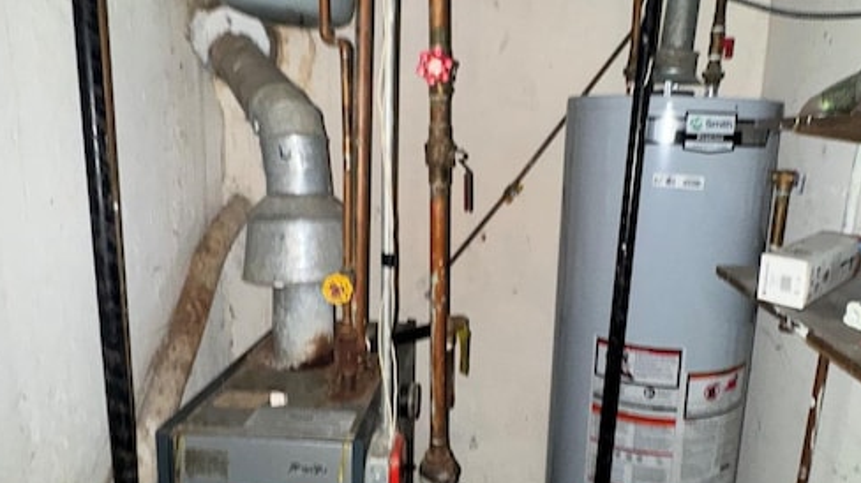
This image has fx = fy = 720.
the water supply pipe at column 99, row 134 or the copper pipe at column 441, row 168 nearer to camera
Answer in JSON.
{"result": "water supply pipe"}
distance the exhaust vent pipe at column 290, row 184 and the water supply pipe at column 99, row 134
I need it in inches. Answer in JSON.
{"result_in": 11.3}
